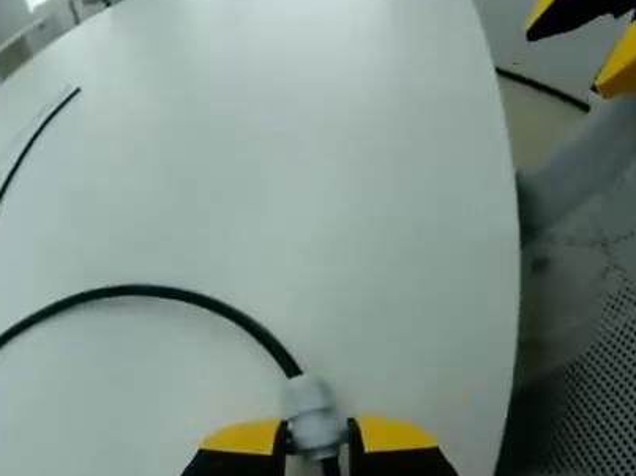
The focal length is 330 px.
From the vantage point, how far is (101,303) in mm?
163

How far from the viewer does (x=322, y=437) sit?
0.101 m

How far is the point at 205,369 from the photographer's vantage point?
0.469ft

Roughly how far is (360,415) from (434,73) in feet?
1.070

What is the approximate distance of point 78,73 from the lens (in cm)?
39.7

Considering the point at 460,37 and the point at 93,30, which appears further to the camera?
the point at 93,30

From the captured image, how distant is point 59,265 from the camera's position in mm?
179

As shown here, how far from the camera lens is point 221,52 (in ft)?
1.146

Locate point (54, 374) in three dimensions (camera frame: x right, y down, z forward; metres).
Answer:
(-0.152, 0.074, 0.136)

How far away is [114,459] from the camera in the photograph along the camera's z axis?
0.113 m

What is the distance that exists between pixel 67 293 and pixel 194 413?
0.390ft

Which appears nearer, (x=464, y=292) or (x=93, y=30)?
(x=464, y=292)

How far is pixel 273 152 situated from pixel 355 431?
0.187 meters

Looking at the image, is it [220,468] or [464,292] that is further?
[464,292]

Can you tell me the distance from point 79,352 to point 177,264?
0.079 metres

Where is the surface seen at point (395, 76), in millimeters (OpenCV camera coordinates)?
(75, -161, 297)

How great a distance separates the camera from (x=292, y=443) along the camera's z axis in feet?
0.336
